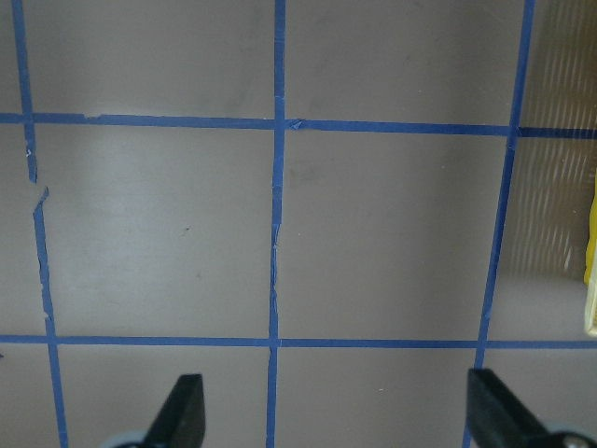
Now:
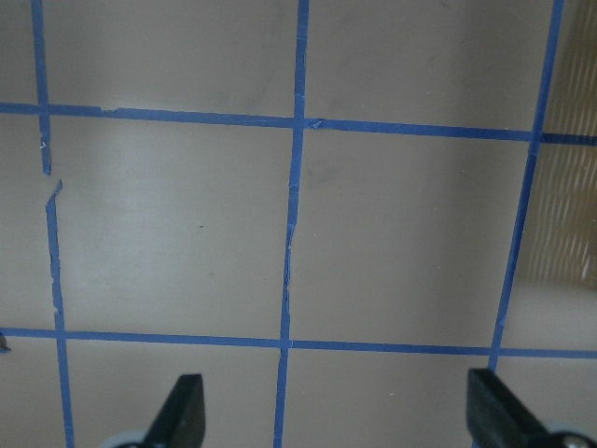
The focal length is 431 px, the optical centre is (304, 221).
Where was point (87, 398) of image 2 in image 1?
[80, 402]
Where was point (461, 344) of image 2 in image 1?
[448, 338]
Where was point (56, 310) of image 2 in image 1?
[46, 316]
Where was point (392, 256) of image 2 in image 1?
[376, 252]
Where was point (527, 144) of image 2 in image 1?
[505, 138]
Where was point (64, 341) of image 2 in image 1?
[56, 346]
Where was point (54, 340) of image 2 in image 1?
[46, 345]
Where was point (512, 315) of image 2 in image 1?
[497, 307]
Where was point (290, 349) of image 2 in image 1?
[279, 348]
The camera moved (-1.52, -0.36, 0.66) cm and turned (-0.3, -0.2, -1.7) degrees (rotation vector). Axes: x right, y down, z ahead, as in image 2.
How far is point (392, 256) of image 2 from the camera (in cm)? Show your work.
Same point in image 1: (376, 252)
Lens distortion: small
Corrected for the turn = (376, 252) rotated by (0.3, 0.2, 1.7) degrees = (377, 252)
Parallax in x = 377 - 392 = -15 px
Pixels from centre = 377 - 304 = 73 px
Depth = (focal length * move right - pixels from centre * move ahead) / parallax = (431 * (-1.52) - 73 * 0.66) / (-15) = (-655.12 - 48.18) / (-15) = -703.3 / (-15) = 46.9 cm
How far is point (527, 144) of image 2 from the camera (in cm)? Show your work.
Same point in image 1: (505, 138)
Lens distortion: small
Corrected for the turn = (505, 138) rotated by (0.3, 0.2, 1.7) degrees = (509, 142)
Parallax in x = 509 - 527 = -18 px
Pixels from centre = 509 - 304 = 205 px
Depth = (focal length * move right - pixels from centre * move ahead) / parallax = (431 * (-1.52) - 205 * 0.66) / (-18) = (-655.12 - 135.3) / (-18) = -790.42 / (-18) = 43.9 cm
